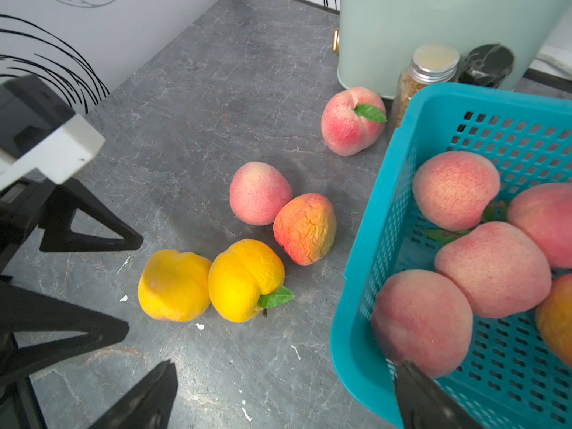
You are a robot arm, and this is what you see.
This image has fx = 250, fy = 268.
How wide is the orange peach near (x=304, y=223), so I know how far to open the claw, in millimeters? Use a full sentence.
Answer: From the image, the width of the orange peach near (x=304, y=223) is estimated at 65 millimeters.
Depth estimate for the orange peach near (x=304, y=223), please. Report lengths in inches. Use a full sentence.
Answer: Along the camera's viewing axis, the orange peach near (x=304, y=223) is 9.8 inches out.
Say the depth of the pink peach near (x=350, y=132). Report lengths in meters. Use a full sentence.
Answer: In this image, the depth of the pink peach near (x=350, y=132) is roughly 0.291 meters.
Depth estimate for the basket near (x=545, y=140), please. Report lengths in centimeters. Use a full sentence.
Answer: The range from the camera to the basket near (x=545, y=140) is 22.0 centimeters.
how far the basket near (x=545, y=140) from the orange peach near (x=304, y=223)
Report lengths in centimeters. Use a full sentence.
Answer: The distance separating the basket near (x=545, y=140) and the orange peach near (x=304, y=223) is roughly 22.7 centimeters.
